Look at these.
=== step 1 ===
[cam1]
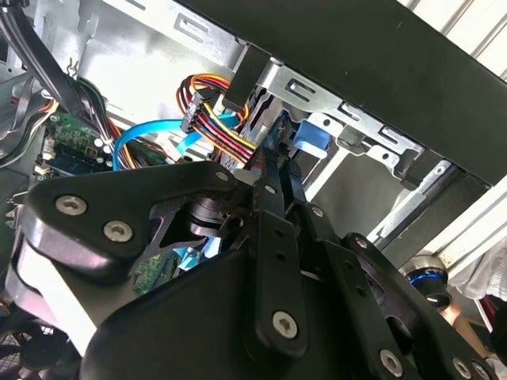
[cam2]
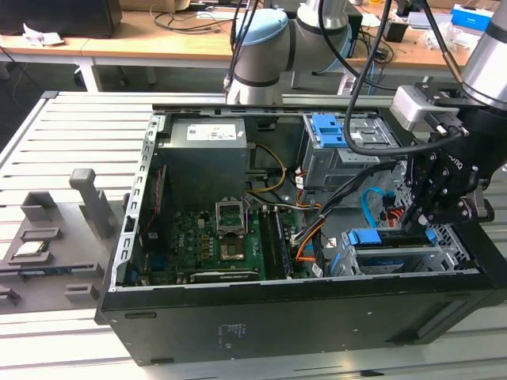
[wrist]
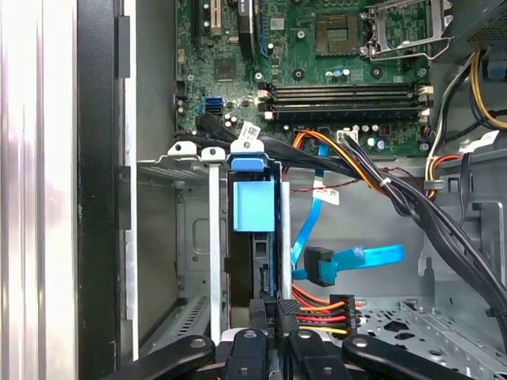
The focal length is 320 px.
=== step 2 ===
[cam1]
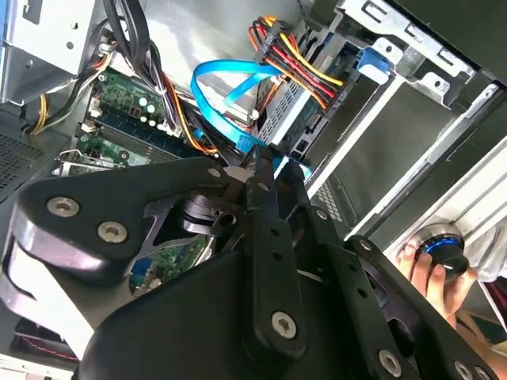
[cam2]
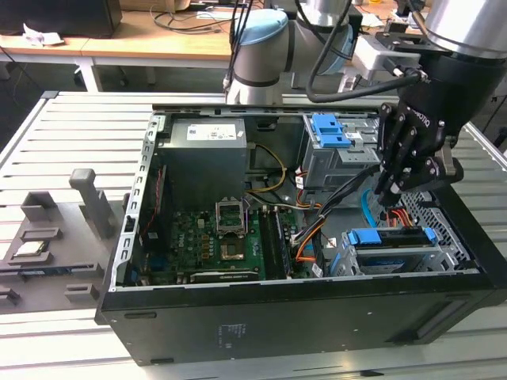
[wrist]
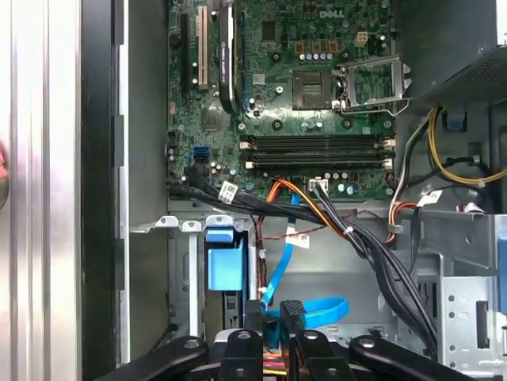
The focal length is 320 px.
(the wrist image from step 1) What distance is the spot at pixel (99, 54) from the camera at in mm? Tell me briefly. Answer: Looks like 150 mm.
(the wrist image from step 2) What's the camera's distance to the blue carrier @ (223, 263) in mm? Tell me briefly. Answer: 199 mm.
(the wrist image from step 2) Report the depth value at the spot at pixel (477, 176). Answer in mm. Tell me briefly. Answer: Estimated at 333 mm.
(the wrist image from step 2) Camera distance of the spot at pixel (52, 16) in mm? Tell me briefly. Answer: Around 372 mm.
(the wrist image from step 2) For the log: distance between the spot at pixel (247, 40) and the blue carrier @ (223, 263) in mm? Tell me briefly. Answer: It's about 258 mm.
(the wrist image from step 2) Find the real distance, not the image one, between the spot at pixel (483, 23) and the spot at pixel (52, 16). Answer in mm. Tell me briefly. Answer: 436 mm or so.
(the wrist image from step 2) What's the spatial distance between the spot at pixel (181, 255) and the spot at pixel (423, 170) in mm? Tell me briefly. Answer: Approximately 283 mm.
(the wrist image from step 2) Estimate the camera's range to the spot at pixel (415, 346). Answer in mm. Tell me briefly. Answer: The camera is 301 mm from the spot at pixel (415, 346).
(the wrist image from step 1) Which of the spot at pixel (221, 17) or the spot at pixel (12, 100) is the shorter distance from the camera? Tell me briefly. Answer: The spot at pixel (12, 100) is the nearer one.
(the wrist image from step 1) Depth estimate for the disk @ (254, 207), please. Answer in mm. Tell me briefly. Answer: The depth is 162 mm.
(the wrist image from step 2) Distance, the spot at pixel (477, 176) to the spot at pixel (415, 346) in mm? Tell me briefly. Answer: It's about 189 mm.
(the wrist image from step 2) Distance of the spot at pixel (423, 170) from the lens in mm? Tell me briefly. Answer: It's 339 mm away.
